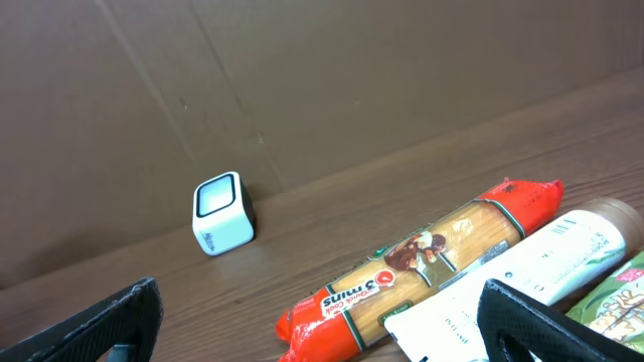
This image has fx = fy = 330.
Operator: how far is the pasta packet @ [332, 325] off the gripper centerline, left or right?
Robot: 1.1 centimetres right
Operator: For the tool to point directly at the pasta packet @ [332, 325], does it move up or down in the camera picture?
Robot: down
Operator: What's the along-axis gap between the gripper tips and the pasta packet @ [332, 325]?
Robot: 12.9 centimetres
